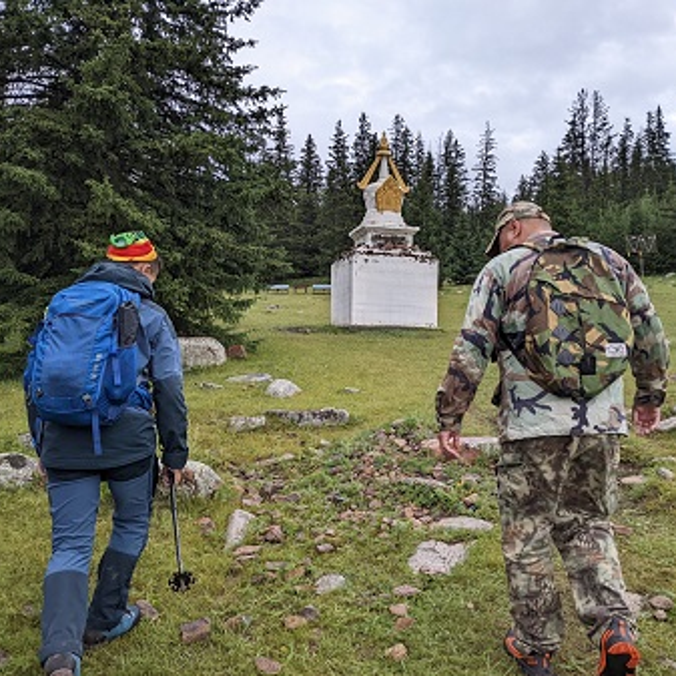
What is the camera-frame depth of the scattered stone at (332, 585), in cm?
402.3
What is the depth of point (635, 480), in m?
5.762
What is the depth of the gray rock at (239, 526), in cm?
483.2
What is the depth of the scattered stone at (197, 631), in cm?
347.9
